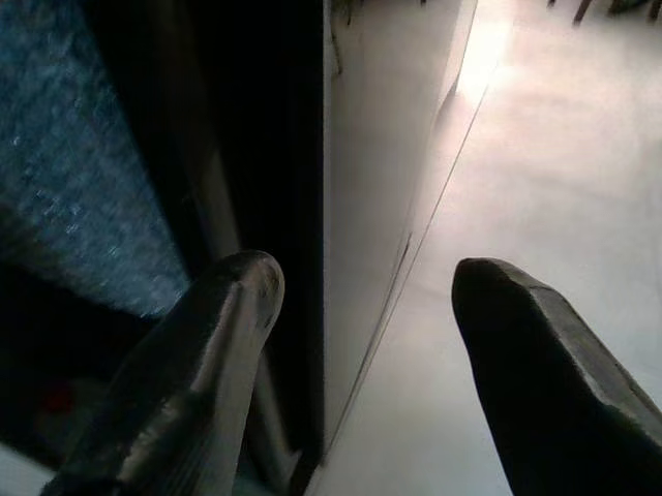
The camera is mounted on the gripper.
depth of pixel column 63, row 169 ... 18.8cm.
estimated 3D distance, pixel column 368, row 403 to pixel column 131, row 279 ... 64.9cm.
sensor-to-pixel column 368, row 403 distance ... 80.4cm.
pixel column 385, row 330 camera range ... 89.4cm.
depth to pixel column 522, row 347 ... 7.2cm.
range to pixel column 239, row 398 ... 7.0cm.
estimated 3D distance, pixel column 63, row 169 to pixel column 82, row 231 ... 4.8cm.
